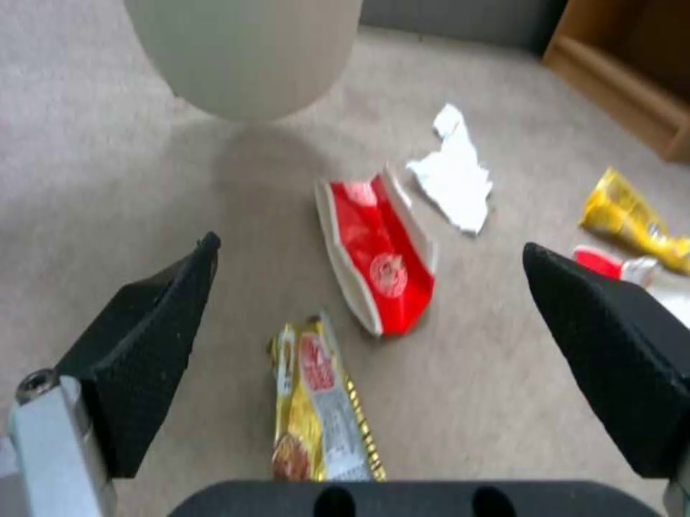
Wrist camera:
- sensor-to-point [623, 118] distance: 87.4 cm.
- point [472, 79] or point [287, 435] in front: Point [287, 435].
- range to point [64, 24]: 46.6 cm.
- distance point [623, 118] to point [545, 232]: 62.1 cm.
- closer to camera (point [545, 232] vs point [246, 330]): Point [246, 330].
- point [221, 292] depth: 29.9 cm.
